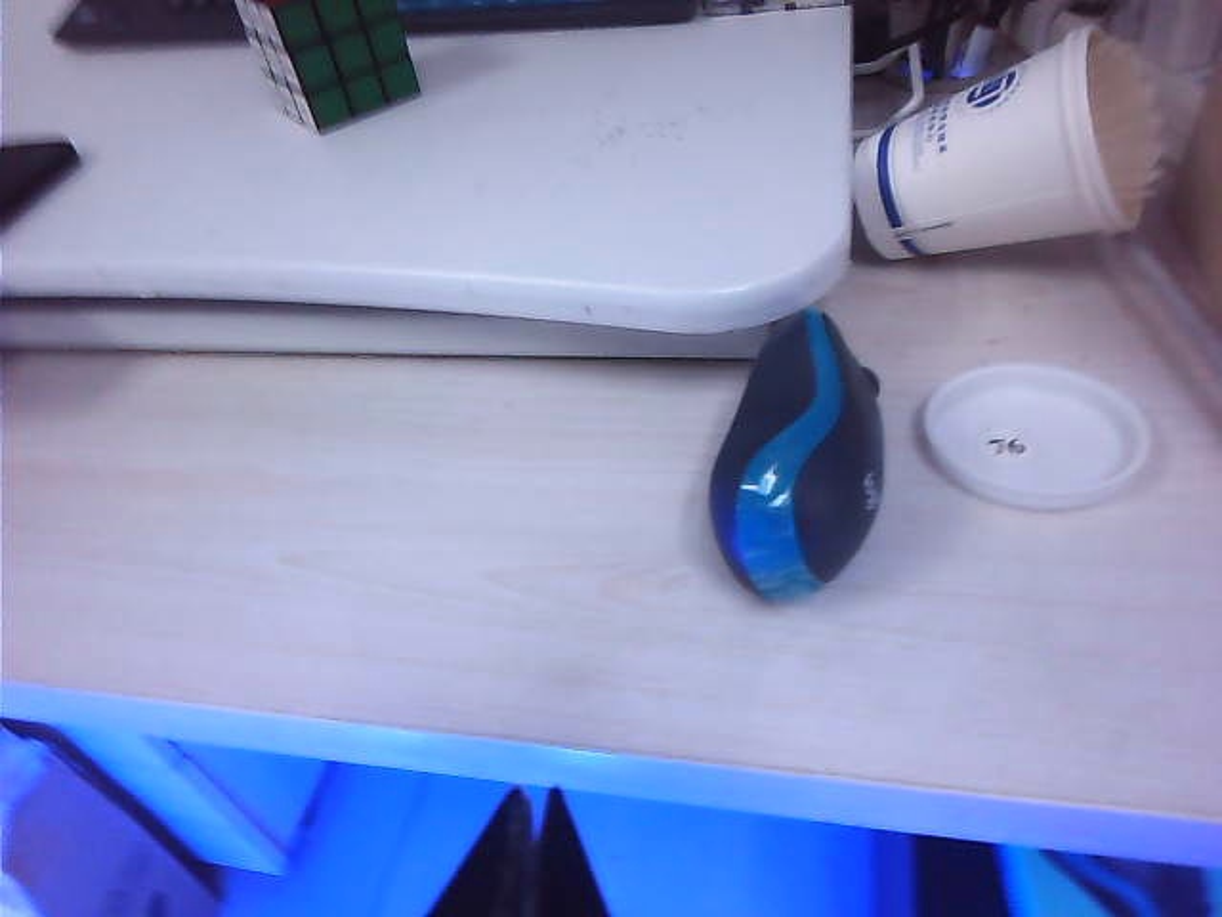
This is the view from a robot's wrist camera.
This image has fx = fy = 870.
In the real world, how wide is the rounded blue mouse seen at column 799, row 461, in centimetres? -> ~4.6 centimetres.
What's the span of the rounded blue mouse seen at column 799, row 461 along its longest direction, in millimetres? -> ~80 millimetres.
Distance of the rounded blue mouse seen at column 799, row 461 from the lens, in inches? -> ~9.1 inches.
